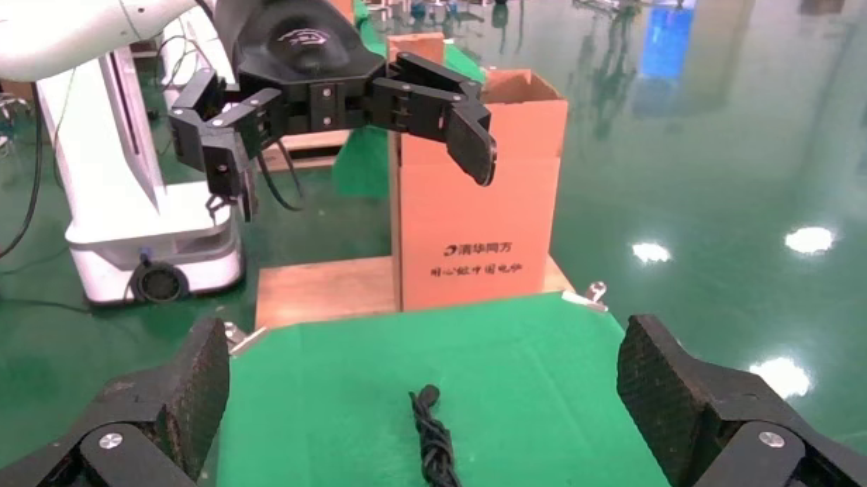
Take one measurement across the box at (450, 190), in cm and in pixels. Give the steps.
Physical span ≈ 38.7 cm
Endpoints: (393, 190), (556, 190)
Apparent span = 556 - 393 = 163 px
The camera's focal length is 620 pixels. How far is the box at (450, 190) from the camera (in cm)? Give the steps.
Depth = focal length · physical span / apparent span = 620 · 38.7 / 163 = 147.2 cm
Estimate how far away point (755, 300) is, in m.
1.877
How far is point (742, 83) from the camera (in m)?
3.537
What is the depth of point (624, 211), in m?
2.369
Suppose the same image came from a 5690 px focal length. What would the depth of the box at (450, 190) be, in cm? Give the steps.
Depth = focal length · physical span / apparent span = 5690 · 38.7 / 163 = 1350.9 cm
